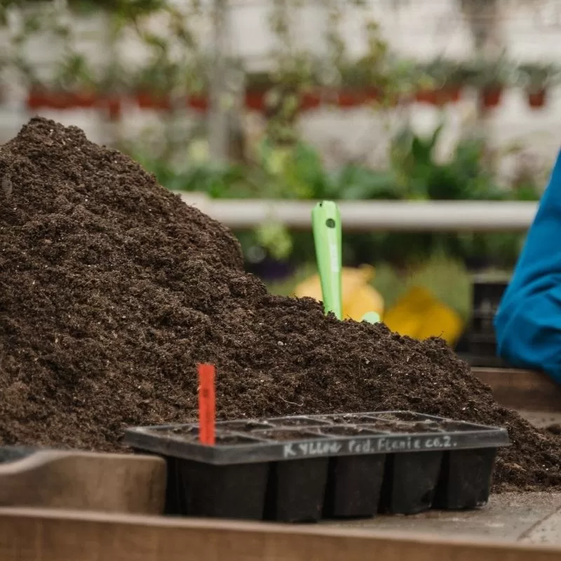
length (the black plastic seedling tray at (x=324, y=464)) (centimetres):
30
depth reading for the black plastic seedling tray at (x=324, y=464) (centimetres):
135
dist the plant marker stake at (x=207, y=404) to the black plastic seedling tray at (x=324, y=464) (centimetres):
11
